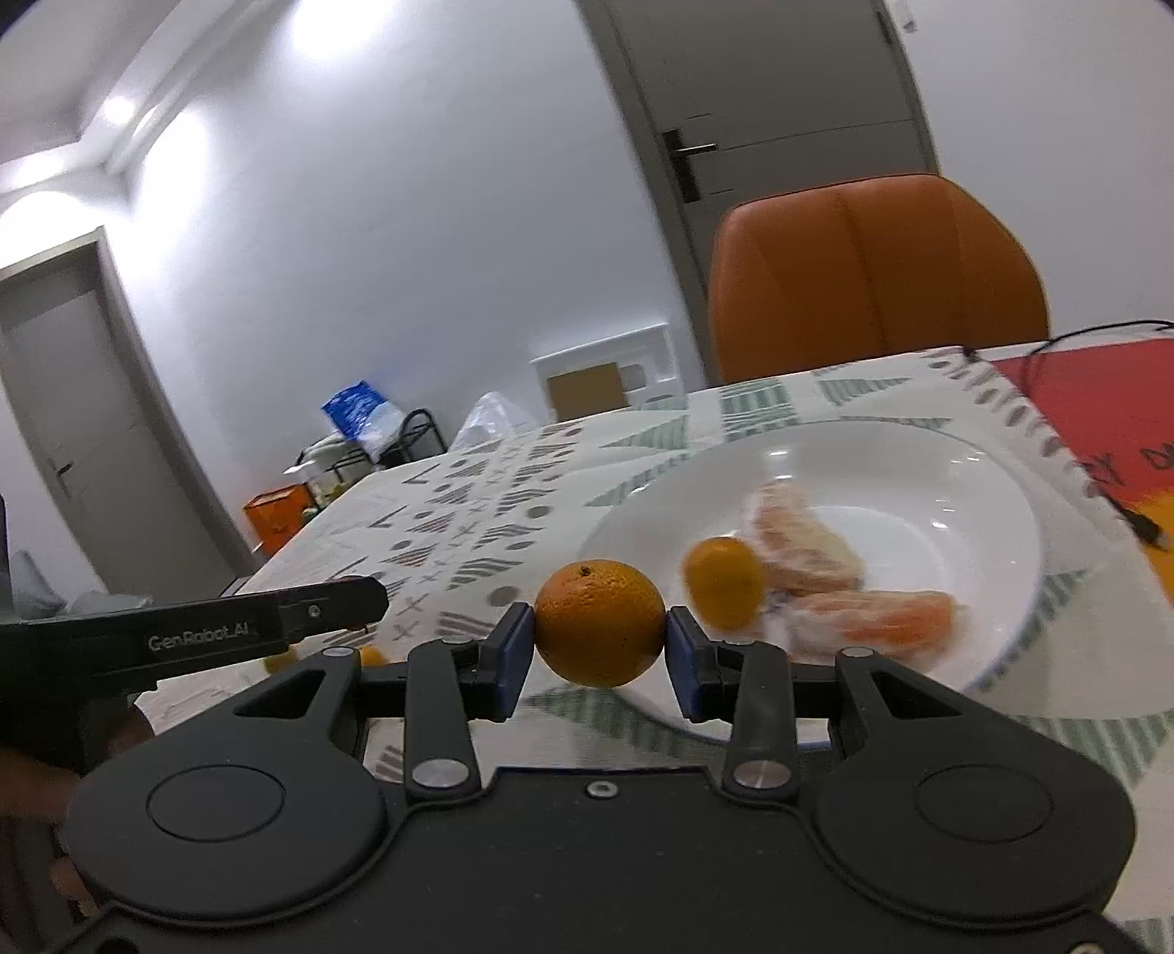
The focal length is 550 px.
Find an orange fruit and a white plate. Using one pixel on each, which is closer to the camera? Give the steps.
Orange fruit: at (596, 614), depth ~ 12.7 cm
White plate: at (931, 514), depth ~ 22.6 cm
Depths: 12.7 < 22.6
Closer to the camera: orange fruit
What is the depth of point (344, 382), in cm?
196.9
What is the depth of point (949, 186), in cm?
55.8
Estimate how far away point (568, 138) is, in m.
1.39
